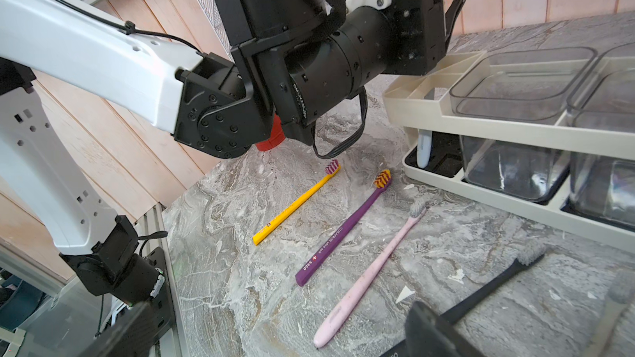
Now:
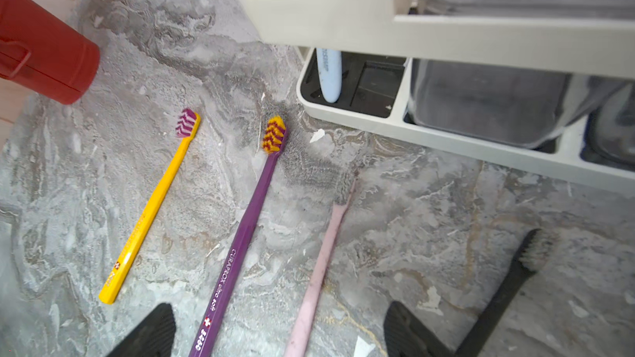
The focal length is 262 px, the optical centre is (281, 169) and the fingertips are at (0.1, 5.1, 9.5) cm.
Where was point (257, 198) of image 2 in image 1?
[362, 208]
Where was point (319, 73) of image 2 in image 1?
[417, 154]
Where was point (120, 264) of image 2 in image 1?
[268, 225]
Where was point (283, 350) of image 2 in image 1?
[355, 281]
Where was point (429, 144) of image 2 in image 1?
[477, 198]
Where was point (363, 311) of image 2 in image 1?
[412, 274]
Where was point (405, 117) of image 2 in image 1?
[462, 179]
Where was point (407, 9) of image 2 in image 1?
[448, 115]
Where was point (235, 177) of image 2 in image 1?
[352, 198]
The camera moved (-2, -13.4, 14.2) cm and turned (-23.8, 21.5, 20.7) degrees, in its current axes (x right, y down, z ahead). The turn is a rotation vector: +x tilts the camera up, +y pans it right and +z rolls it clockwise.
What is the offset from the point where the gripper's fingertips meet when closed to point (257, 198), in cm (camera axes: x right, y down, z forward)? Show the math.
Match in image 1: (362, 208)
Lens distortion: small
With the camera's turn undone = (362, 208) rotated by (23.8, -21.5, -20.7) degrees = (251, 85)
Shift in y = 85 - 198 = -113 px
Pixels from centre = 85 - 169 = -84 px
Depth = (focal length · move down - pixels from centre · move ahead) / shift = (262 · (-13.4) - (-84) · 14.2) / (-113) = (-3510.8 - (-1192.8)) / (-113) = -2318 / (-113) = 20.5 cm
Right of the camera ≈ -1.9 cm
Down from the camera ≈ 2.1 cm
Offset = (right, down, depth) - fingertips = (-1.9, 2.1, 20.5) - (0.1, 5.1, 9.5) = (-2.0, -3.0, 11.0) cm
Between the fingers? no
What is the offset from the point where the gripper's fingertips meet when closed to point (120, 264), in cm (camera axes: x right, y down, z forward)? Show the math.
Match in image 1: (268, 225)
Lens distortion: small
With the camera's turn undone = (268, 225) rotated by (23.8, -21.5, -20.7) degrees = (166, 136)
Shift in y = 136 - 264 = -128 px
Pixels from centre = 136 - 169 = -33 px
Depth = (focal length · move down - pixels from centre · move ahead) / shift = (262 · (-13.4) - (-33) · 14.2) / (-128) = (-3510.8 - (-468.6)) / (-128) = -3042.2 / (-128) = 23.8 cm
Right of the camera ≈ -14.6 cm
Down from the camera ≈ 8.1 cm
Offset = (right, down, depth) - fingertips = (-14.6, 8.1, 23.8) - (0.1, 5.1, 9.5) = (-14.7, 3.0, 14.3) cm
Between the fingers? no
